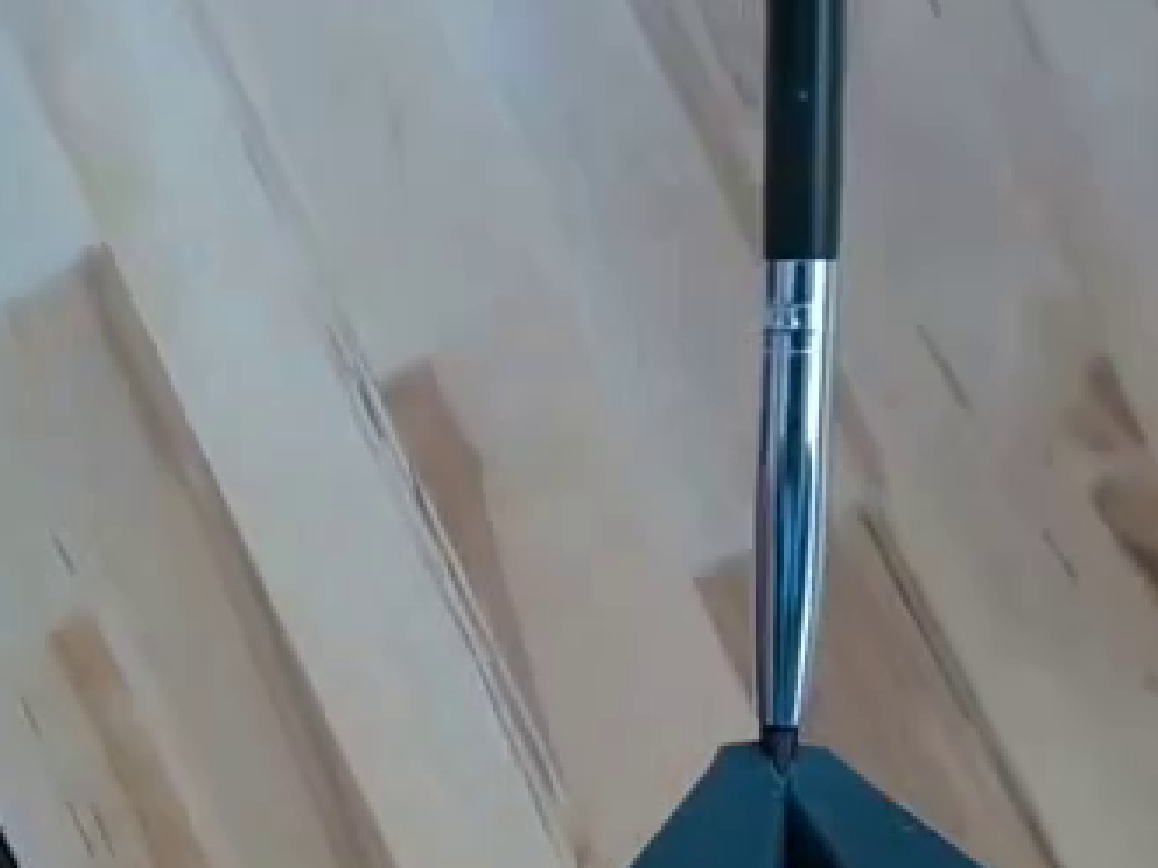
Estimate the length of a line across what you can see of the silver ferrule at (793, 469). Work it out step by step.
Physical size ~ 4.1 cm
Endpoints: (783, 727), (802, 261)
Size in the image = sqrt((802 - 783)**2 + (727 - 261)**2) = 466 px
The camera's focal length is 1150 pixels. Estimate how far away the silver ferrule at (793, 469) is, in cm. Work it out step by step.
Depth = focal length * physical size / size in the image = 1150 * 4.1 / 466 = 10.1 cm
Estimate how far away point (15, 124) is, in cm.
25.1
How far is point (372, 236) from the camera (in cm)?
23.5
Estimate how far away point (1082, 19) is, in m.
0.20
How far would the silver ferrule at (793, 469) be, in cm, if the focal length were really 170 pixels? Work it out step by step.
Depth = focal length * physical size / size in the image = 170 * 4.1 / 466 = 1.5 cm
